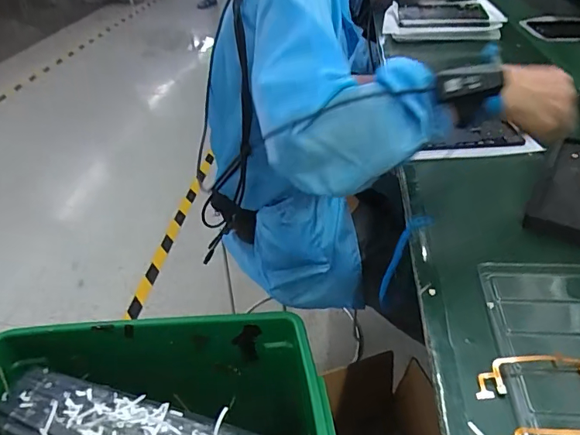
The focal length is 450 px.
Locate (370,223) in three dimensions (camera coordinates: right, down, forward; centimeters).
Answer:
(16.5, 1.2, 91.4)

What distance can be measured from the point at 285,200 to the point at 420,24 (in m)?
0.898

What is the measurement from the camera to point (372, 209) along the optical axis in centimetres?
92.8

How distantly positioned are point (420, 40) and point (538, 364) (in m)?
1.140

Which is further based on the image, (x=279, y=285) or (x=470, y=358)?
(x=279, y=285)

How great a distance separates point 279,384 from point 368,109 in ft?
1.511

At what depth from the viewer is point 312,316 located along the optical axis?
1451 mm

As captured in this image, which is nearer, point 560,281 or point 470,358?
point 470,358

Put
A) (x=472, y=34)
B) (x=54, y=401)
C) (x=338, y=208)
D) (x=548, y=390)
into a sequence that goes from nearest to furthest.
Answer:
(x=548, y=390) < (x=54, y=401) < (x=338, y=208) < (x=472, y=34)

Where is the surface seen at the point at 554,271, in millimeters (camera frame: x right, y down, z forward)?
(296, 60, 486)

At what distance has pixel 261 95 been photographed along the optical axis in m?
0.560

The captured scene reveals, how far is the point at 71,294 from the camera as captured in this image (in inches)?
68.17

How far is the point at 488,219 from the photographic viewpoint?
2.460 ft

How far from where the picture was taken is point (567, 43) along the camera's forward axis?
126.7 centimetres

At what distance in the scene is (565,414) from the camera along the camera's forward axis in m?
0.360

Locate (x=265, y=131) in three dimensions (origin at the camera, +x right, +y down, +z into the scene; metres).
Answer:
(-0.027, -0.097, 0.515)

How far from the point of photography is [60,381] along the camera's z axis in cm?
65.4

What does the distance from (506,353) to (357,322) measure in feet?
3.164

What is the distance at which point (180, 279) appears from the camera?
5.816ft

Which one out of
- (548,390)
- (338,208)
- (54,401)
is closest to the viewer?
(548,390)

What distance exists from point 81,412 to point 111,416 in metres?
0.041

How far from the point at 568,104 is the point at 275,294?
0.622 m

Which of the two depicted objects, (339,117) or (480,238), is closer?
(339,117)
